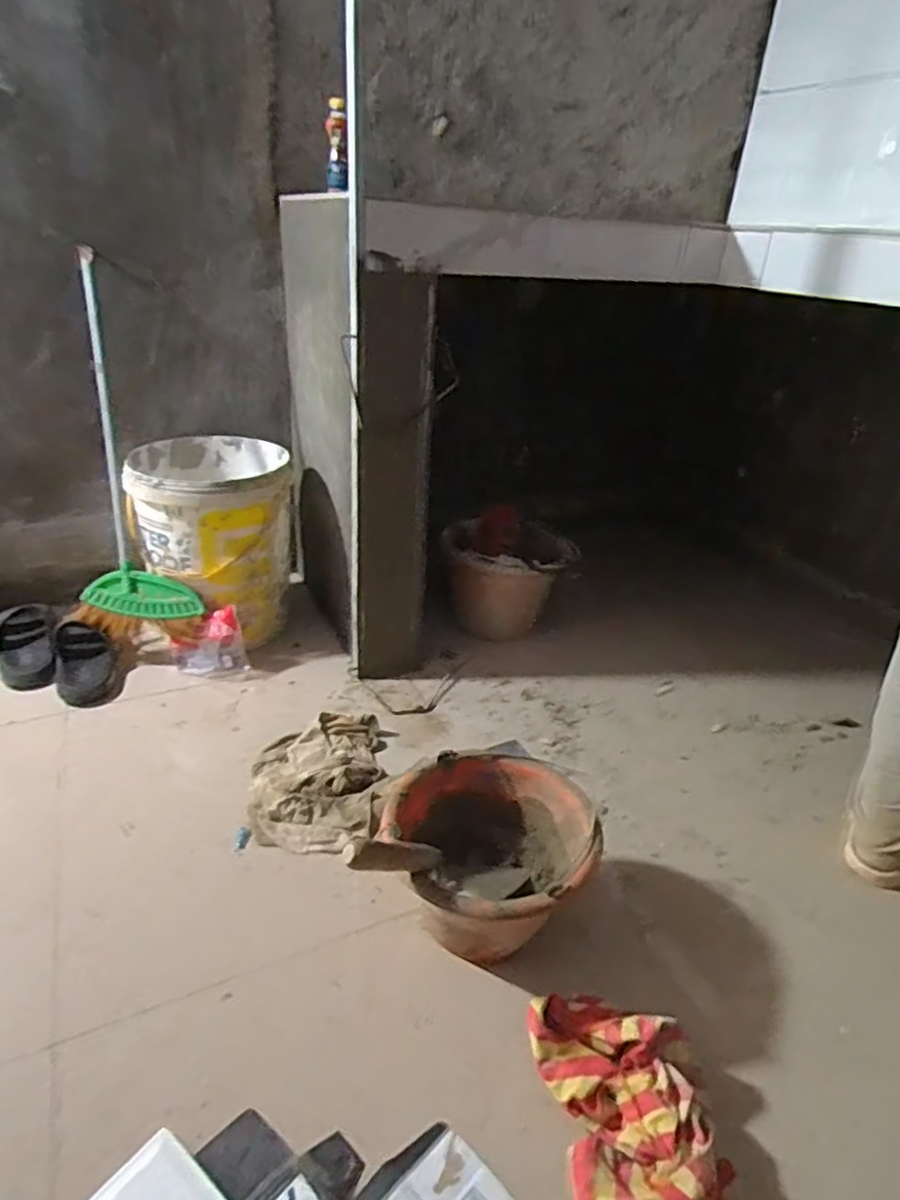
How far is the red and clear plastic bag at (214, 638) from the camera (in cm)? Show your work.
Opposite edges: (173, 656), (244, 639)
Real span: about 13.4 cm
Apparent span = sqrt((244 - 173)^2 + (656 - 639)^2) = 73 px
Focal length: about 680 px
Distance = focal length * real span / apparent span = 680 * 13.4 / 73 = 124.8 cm
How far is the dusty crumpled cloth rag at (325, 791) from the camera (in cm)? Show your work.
Opposite edges: (321, 712), (321, 853)
Real span: about 21.9 cm
Apparent span = 853 - 712 = 141 px
Distance = focal length * real span / apparent span = 680 * 21.9 / 141 = 105.6 cm
